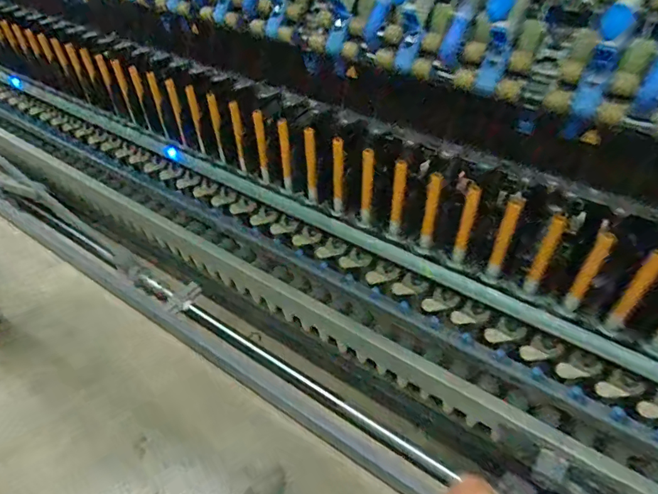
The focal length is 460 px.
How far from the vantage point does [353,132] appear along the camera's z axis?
2.841 ft

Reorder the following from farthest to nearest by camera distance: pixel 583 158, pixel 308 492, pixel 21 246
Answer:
pixel 21 246
pixel 308 492
pixel 583 158

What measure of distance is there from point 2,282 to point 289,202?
1.375 meters

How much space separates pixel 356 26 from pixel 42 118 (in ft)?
4.057

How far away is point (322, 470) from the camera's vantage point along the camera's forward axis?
4.248 ft

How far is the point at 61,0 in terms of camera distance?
1.187m

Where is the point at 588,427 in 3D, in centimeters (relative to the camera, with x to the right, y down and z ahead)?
(52.7, 36.5, 92.6)

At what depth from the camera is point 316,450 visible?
1.333 m

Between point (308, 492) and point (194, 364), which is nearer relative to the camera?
point (308, 492)

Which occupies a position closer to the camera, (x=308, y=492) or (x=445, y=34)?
(x=445, y=34)

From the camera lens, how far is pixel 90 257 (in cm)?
179.9

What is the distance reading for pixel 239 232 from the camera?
1.245 m

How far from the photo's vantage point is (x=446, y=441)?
1.290 meters

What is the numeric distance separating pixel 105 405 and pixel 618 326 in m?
1.465

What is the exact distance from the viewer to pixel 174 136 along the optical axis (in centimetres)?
116.6

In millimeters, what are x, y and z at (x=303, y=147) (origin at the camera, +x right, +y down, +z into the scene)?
(-53, -207, 950)

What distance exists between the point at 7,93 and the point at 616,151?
1779 mm

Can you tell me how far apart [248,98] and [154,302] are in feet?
3.377

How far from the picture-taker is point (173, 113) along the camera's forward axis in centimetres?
113.0

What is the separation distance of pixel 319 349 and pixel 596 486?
84.6 centimetres

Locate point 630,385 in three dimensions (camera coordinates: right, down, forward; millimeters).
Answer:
(525, 241, 793)

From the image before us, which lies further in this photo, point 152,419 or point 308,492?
point 152,419

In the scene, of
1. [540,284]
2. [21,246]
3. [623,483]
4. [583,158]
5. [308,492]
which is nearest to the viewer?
[583,158]
